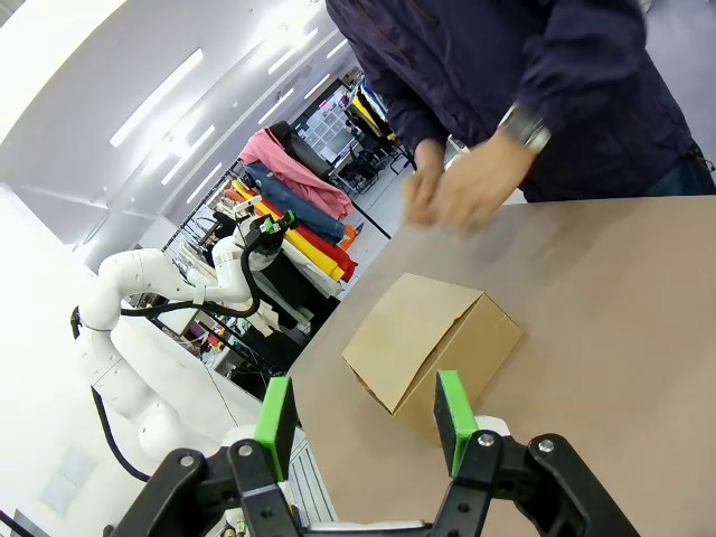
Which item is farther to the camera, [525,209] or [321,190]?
[321,190]

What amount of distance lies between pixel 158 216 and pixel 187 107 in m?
2.76

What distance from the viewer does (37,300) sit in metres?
1.55

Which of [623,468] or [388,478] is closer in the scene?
[623,468]

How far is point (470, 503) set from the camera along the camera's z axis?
8.1 centimetres

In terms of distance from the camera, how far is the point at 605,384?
0.34 metres

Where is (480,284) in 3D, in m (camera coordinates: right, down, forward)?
(0.199, 0.011, 0.643)

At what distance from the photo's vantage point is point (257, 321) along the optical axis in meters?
2.12

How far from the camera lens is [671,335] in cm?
30.0

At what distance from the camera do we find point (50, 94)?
1.61m

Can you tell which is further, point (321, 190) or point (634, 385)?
point (321, 190)

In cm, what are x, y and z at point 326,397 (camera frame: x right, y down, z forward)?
(-6.9, 24.8, 81.3)

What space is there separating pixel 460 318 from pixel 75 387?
1.87m

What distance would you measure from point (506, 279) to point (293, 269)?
64.38 inches

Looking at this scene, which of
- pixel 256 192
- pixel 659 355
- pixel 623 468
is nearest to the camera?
pixel 623 468

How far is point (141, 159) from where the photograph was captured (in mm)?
3652

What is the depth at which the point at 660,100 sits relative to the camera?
0.42 metres

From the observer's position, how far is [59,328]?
5.252ft

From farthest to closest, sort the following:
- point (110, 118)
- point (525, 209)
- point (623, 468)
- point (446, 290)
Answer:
1. point (110, 118)
2. point (525, 209)
3. point (446, 290)
4. point (623, 468)

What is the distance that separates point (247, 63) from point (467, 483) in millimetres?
5007

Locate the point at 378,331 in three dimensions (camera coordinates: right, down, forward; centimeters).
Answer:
(2.9, 8.0, 60.4)

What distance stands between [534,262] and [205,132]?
527.4 centimetres

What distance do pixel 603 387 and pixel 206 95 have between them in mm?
4579
